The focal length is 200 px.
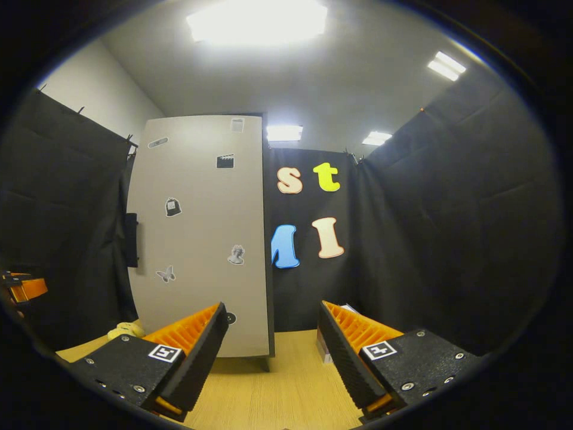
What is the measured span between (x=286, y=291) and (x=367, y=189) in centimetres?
87.9

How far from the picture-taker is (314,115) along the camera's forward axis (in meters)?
2.414

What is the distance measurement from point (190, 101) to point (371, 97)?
2.409 meters

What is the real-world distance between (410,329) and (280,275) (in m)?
0.752

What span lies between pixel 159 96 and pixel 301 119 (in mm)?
2089

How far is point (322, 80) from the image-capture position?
1.682m

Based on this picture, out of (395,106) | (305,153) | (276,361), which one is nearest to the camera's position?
(276,361)

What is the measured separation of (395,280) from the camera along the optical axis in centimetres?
80.0

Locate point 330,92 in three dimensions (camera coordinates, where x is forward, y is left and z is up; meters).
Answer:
(1.885, -0.600, 1.748)

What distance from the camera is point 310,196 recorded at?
3.896ft

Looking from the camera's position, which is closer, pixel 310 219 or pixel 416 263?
pixel 416 263

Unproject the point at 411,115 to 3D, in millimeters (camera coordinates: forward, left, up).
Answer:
(2027, -1933, 1698)

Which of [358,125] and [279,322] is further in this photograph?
[358,125]

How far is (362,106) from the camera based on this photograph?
2.075 m

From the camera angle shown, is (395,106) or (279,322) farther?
(395,106)

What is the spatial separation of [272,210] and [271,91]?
192.8 cm

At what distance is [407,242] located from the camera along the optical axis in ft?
2.575

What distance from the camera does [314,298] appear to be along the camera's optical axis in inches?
36.61

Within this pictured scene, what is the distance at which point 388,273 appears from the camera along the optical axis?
86.4 cm

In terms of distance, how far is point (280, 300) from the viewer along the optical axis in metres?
0.900

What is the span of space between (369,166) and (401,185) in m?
0.383

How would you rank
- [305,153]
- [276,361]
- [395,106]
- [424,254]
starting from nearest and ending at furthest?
[276,361] < [424,254] < [305,153] < [395,106]

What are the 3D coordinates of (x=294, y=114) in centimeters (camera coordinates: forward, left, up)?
(242.5, -14.8, 164.9)
